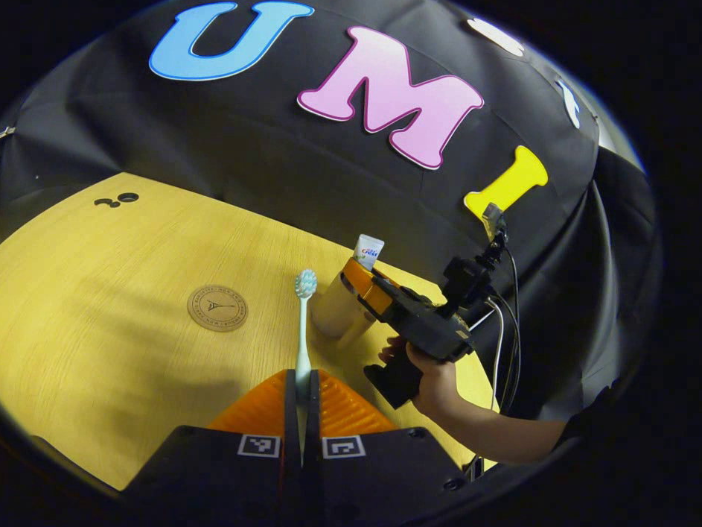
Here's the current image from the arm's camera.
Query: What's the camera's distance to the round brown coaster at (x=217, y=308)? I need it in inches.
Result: Around 11.3 inches
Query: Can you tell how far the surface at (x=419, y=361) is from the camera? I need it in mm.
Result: Around 215 millimetres
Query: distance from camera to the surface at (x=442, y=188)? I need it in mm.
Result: Around 563 millimetres
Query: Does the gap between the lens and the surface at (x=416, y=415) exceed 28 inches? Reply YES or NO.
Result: NO
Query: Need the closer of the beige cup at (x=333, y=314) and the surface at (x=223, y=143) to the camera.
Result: The beige cup at (x=333, y=314)
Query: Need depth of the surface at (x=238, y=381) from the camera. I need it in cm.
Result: Around 21.9 centimetres
